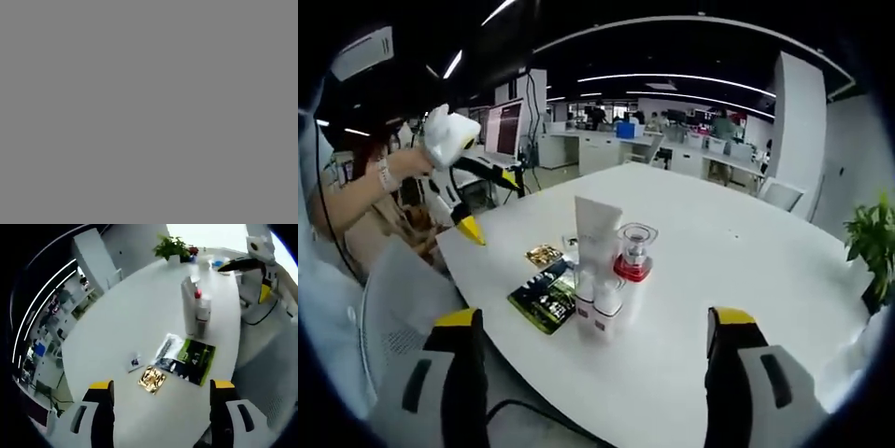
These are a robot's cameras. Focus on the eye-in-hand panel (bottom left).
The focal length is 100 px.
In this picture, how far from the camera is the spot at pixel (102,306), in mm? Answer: 684 mm.
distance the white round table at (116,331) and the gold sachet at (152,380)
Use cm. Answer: 28.5 cm.
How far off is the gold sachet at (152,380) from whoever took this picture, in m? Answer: 0.253 m.
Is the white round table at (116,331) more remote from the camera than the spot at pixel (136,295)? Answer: No.
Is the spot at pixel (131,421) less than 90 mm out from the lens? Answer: No.
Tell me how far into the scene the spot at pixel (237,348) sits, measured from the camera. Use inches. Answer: 8.8 in.
